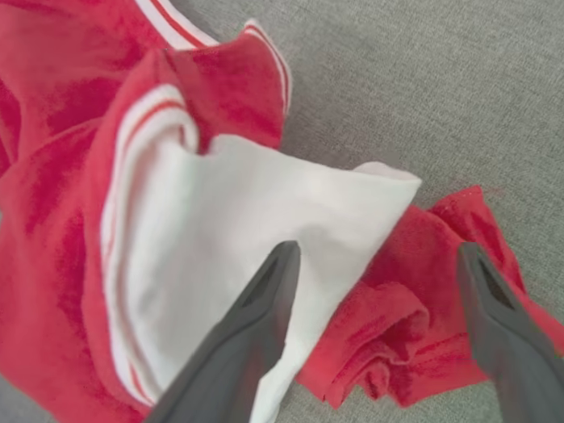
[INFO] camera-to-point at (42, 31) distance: 19.7 cm
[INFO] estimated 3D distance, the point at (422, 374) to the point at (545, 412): 8.0 cm
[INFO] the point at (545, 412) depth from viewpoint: 5.7 cm
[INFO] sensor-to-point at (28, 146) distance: 17.2 cm
